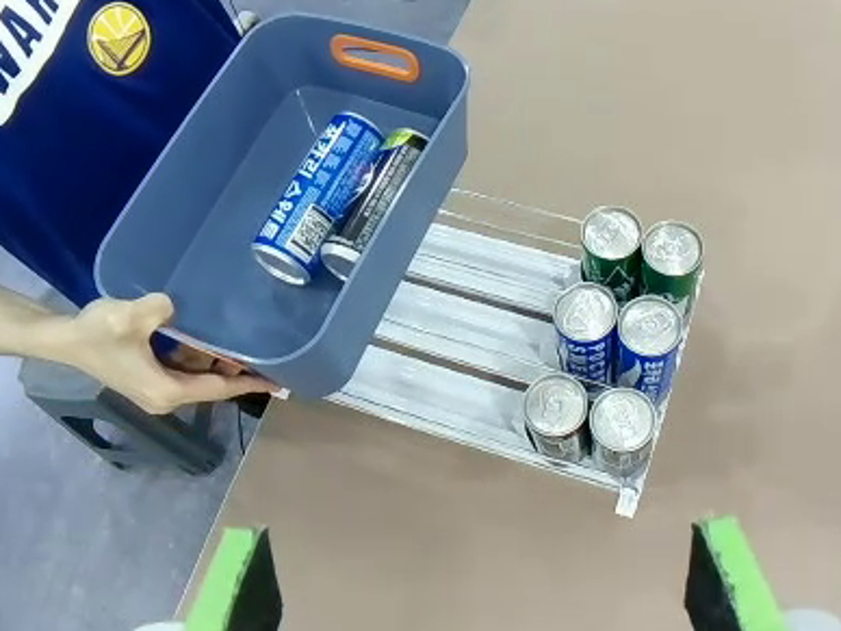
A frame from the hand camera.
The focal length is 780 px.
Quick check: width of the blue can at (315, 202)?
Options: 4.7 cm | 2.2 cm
4.7 cm
